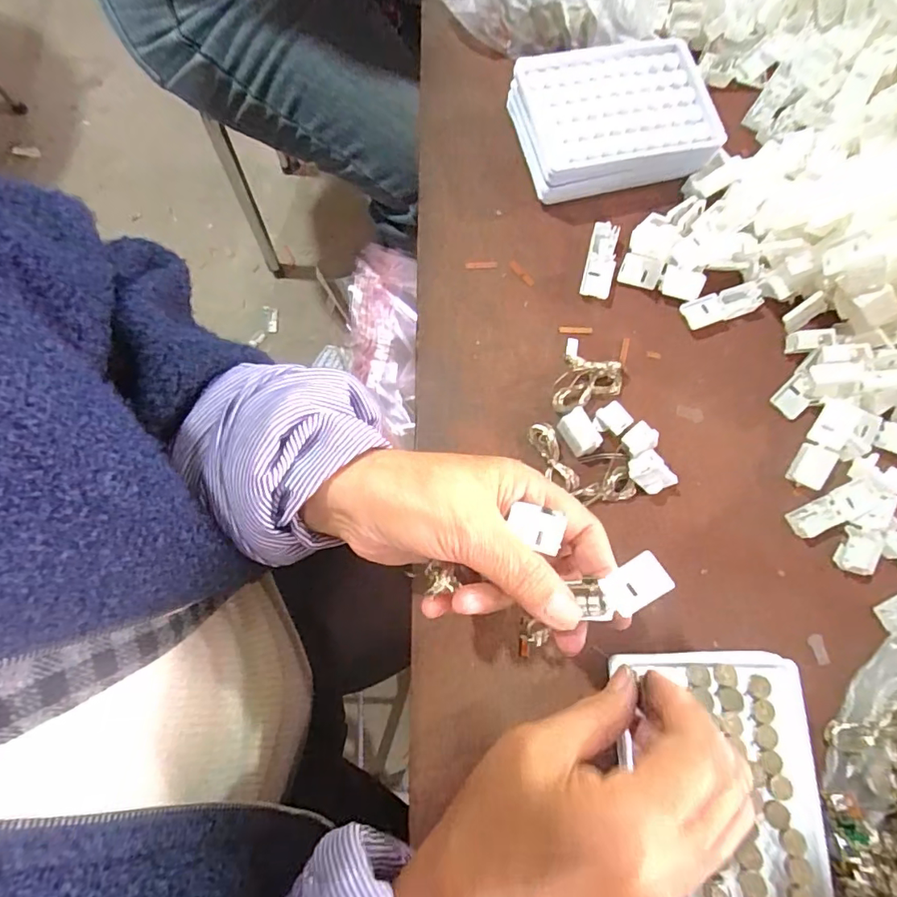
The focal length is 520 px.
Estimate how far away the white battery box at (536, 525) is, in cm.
25.1
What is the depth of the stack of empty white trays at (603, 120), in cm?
37.8
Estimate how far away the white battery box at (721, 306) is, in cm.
35.6
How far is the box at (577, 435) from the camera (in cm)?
32.5
